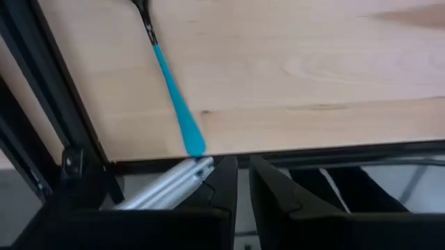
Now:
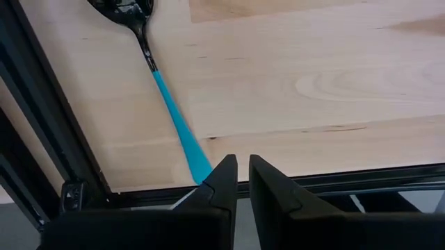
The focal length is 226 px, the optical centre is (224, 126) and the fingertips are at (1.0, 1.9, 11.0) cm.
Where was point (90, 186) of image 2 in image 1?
[89, 153]
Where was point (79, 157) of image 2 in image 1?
[79, 126]
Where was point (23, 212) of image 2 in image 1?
[22, 175]
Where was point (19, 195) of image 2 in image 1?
[17, 158]
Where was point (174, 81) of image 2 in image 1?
[172, 56]
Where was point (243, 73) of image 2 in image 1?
[238, 51]
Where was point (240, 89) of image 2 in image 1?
[234, 67]
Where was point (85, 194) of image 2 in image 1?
[84, 160]
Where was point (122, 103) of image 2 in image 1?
[122, 75]
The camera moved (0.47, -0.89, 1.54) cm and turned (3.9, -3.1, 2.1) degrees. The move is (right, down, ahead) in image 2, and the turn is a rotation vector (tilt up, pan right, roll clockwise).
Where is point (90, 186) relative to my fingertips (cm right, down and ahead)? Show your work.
Match in image 1: (89, 153)
Lens distortion: small
With the camera's turn undone = (89, 153) rotated by (-3.9, 3.1, -2.1) degrees = (105, 172)
Disparity in x = 105 - 90 = 15 px
Pixels from centre = 105 - 224 = -119 px
Depth = (focal length * move right - pixels from centre * move ahead) / disparity = (226 * 0.47 - (-119) * 1.54) / 15 = (106.22 - (-183.26)) / 15 = 289.48 / 15 = 19.3 cm
Right of the camera = (x - centre x) * depth / focal length = (90 - 224) * 19.3 / 226 = -11.4 cm
Down from the camera = (y - centre y) * depth / focal length = (186 - 126) * 19.3 / 226 = 5.1 cm
From the fingertips = (right, down, depth) - fingertips = (-11.4, 5.1, 19.3) - (1.0, 1.9, 11.0) = (-12.4, 3.2, 8.3) cm
Between the fingers? no
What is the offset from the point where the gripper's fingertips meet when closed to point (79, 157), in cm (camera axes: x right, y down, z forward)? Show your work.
Match in image 1: (79, 126)
Lens distortion: small
With the camera's turn undone = (79, 126) rotated by (-3.9, 3.1, -2.1) degrees = (96, 146)
Disparity in x = 96 - 79 = 17 px
Pixels from centre = 96 - 224 = -128 px
Depth = (focal length * move right - pixels from centre * move ahead) / disparity = (226 * 0.47 - (-128) * 1.54) / 17 = (106.22 - (-197.12)) / 17 = 303.34 / 17 = 17.8 cm
Right of the camera = (x - centre x) * depth / focal length = (79 - 224) * 17.8 / 226 = -11.4 cm
Down from the camera = (y - centre y) * depth / focal length = (157 - 126) * 17.8 / 226 = 2.4 cm
From the fingertips = (right, down, depth) - fingertips = (-11.4, 2.4, 17.8) - (1.0, 1.9, 11.0) = (-12.4, 0.5, 6.8) cm
Between the fingers? no
